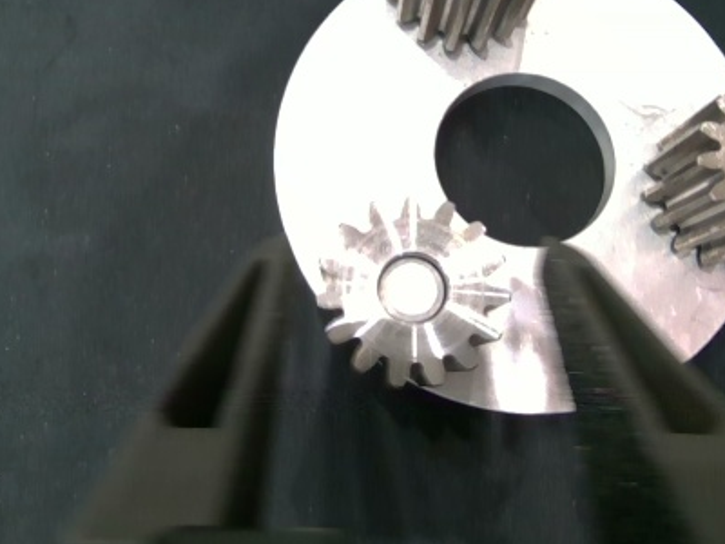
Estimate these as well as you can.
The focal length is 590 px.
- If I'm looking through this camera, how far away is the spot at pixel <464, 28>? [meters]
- 0.159 m
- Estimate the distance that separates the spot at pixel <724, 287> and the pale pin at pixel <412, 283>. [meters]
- 0.094 m
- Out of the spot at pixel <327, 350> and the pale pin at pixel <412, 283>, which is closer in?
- the pale pin at pixel <412, 283>
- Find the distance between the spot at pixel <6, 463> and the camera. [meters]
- 0.146 m
